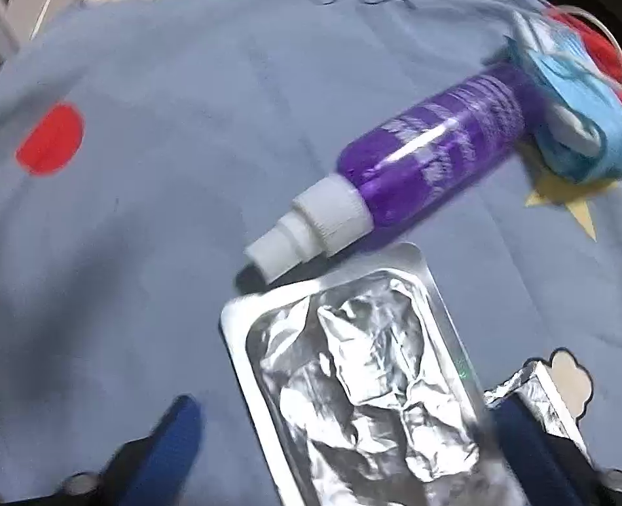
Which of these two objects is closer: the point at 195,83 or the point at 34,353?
the point at 34,353

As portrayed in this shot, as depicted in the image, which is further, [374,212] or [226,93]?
[226,93]

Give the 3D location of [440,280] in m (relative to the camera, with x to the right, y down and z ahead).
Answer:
(0.044, 0.009, 0.132)

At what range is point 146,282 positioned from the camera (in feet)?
0.433

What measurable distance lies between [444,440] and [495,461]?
20mm

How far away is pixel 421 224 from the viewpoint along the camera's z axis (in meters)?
0.140

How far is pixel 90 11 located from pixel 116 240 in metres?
0.177

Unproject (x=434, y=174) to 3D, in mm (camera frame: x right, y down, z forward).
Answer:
(39, -26, 124)

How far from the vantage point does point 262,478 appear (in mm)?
106

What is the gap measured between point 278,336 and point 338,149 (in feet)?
0.245

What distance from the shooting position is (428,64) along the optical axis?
0.172 metres

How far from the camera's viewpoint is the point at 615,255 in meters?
0.133

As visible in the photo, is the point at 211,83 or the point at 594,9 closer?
the point at 211,83

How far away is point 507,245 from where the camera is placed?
0.448 ft

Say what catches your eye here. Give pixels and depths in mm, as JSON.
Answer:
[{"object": "blue face mask", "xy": [584, 122], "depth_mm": 125}, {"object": "blue cartoon cloth", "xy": [158, 259], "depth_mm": 135}, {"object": "silver foil blister pack", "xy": [374, 410], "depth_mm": 112}, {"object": "purple bottle", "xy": [420, 155], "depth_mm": 121}, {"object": "small crumpled foil wrapper", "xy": [541, 394], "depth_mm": 113}]

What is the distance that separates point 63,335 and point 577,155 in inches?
8.19

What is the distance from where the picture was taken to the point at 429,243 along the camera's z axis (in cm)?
13.7

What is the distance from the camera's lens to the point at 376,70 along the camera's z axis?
0.559 feet
